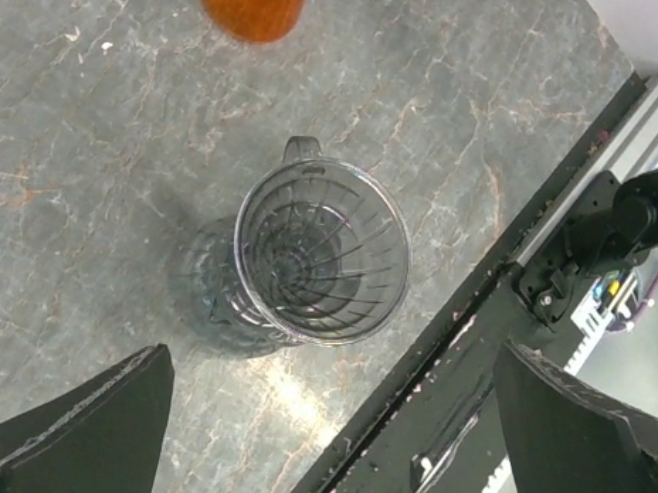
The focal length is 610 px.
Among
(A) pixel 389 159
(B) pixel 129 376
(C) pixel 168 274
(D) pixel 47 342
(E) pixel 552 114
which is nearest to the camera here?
(B) pixel 129 376

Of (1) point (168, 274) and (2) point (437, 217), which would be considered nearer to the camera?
(1) point (168, 274)

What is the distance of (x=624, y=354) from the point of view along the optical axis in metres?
0.648

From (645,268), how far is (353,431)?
402 mm

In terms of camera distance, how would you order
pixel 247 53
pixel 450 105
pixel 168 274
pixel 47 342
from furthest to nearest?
pixel 450 105 → pixel 247 53 → pixel 168 274 → pixel 47 342

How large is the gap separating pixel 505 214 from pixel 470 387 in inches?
7.11

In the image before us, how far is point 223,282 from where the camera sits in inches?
19.12

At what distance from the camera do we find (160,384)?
0.448 ft

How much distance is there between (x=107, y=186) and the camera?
0.465 meters

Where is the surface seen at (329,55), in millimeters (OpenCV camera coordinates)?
(1, -174, 570)

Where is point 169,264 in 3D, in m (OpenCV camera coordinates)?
(-0.122, 0.014, 0.472)

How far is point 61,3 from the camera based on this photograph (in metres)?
0.478

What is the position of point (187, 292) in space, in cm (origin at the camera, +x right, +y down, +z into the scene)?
(-10.9, 3.6, 47.4)

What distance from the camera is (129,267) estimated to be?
0.460 m

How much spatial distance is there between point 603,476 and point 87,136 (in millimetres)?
454

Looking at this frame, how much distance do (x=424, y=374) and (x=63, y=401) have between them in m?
0.470

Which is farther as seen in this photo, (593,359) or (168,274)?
(593,359)

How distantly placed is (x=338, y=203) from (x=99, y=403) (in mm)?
273

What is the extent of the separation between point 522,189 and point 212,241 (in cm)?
33.3

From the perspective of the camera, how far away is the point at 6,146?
1.450 ft

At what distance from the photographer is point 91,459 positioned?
9.7 cm

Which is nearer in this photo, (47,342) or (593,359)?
(47,342)

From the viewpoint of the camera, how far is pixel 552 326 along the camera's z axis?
0.606 m
